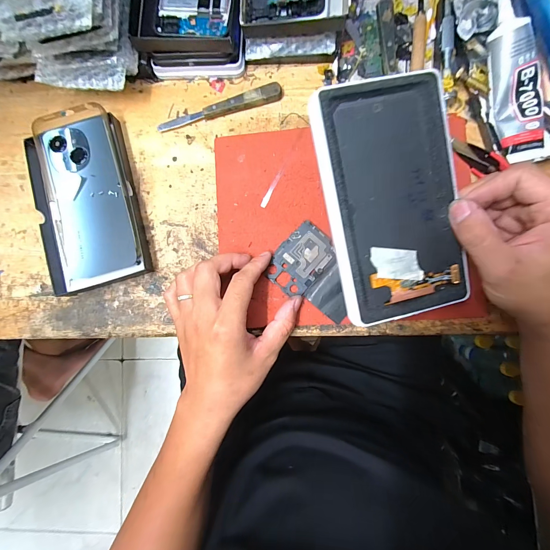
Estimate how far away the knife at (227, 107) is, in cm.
30.2
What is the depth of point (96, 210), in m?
0.286
